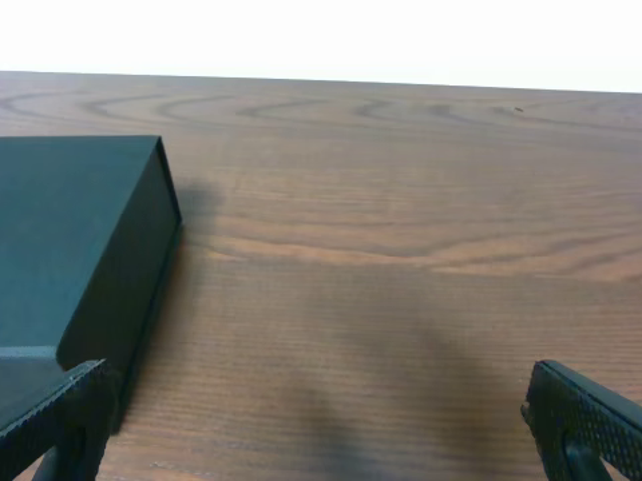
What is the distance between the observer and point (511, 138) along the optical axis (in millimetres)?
475

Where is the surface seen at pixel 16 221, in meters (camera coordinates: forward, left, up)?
(0.239, 0.170, 0.011)

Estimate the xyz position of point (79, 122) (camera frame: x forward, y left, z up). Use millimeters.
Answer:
(490, 276, 135)

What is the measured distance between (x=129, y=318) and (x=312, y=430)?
12.4 cm

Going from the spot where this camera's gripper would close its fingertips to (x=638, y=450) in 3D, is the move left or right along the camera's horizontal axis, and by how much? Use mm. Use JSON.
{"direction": "right", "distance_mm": 48}

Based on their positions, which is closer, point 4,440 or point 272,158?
point 4,440

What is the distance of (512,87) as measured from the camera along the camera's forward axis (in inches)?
22.60

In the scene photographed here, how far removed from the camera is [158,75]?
0.590m

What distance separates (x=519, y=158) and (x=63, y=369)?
16.96 inches

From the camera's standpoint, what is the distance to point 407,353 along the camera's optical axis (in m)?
0.272

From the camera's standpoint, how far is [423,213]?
37.6 cm

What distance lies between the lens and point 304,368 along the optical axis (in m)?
0.263

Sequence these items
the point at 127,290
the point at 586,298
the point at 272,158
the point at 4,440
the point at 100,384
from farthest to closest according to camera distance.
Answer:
the point at 272,158, the point at 586,298, the point at 127,290, the point at 100,384, the point at 4,440

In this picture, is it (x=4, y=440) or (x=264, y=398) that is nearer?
(x=4, y=440)

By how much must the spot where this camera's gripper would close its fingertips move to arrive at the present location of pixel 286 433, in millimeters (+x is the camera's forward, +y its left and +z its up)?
(139, 17, -70)

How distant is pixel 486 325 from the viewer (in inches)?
11.35

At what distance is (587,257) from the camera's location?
33.7cm

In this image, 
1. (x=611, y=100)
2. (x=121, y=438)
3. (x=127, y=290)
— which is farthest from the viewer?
(x=611, y=100)

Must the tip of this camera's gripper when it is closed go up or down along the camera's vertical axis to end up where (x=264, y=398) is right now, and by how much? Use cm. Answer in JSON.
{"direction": "down", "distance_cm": 5.6}

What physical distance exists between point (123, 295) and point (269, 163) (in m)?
0.222

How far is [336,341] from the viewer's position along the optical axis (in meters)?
0.278

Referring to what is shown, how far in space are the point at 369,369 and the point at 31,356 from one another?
0.175 metres

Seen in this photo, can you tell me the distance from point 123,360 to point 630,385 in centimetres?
29.7

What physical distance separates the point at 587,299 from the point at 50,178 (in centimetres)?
36.9

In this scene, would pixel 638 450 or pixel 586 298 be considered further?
pixel 586 298

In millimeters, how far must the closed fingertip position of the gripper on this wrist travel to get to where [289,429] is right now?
157

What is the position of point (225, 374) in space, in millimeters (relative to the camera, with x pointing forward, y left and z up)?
(260, 57, -81)
